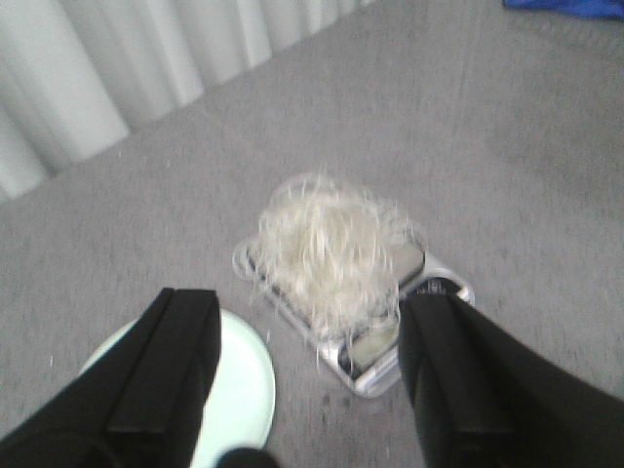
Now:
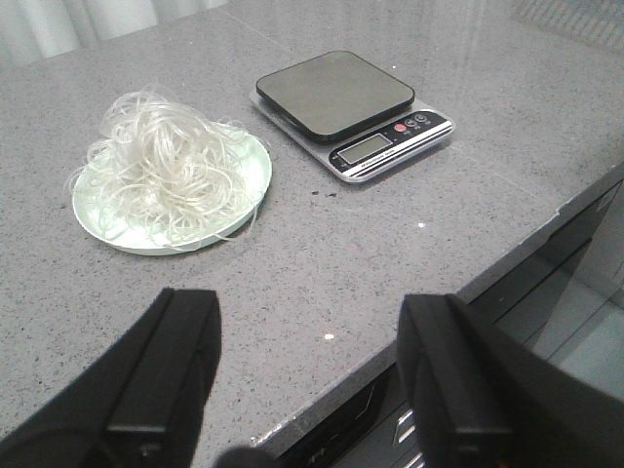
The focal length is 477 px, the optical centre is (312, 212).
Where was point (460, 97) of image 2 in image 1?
[473, 232]
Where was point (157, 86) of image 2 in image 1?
[137, 236]
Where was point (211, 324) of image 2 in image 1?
on the gripper
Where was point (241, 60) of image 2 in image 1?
[226, 188]
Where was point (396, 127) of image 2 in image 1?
hidden
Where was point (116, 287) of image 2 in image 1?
out of view
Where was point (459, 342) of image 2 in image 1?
on the gripper
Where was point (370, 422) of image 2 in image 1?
out of view
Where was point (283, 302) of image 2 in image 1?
out of view
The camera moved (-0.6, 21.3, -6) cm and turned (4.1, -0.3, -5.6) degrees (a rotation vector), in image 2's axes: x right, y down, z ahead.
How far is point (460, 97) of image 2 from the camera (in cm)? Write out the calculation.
Same point in image 1: (473, 232)
Lens distortion: small
Corrected for the turn = (473, 232) rotated by (-4.1, 0.3, 5.6) degrees = (472, 282)
Disparity in y = 282 − 97 = 185 px
Pixels from centre = 282 − 212 = 70 px
Depth = (focal length × move down − pixels from centre × move ahead) / disparity = (477 × 21.3 − 70 × (-6)) / 185 = (10160.1 − (-420)) / 185 = 10580.1 / 185 = 57.2 cm
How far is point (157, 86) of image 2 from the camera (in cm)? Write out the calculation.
Same point in image 1: (137, 236)
Lens distortion: small
Corrected for the turn = (137, 236) rotated by (-4.1, 0.3, 5.6) degrees = (136, 253)
Disparity in y = 253 − 86 = 167 px
Pixels from centre = 253 − 212 = 41 px
Depth = (focal length × move down − pixels from centre × move ahead) / disparity = (477 × 21.3 − 41 × (-6)) / 167 = (10160.1 − (-246)) / 167 = 10406.1 / 167 = 62.3 cm
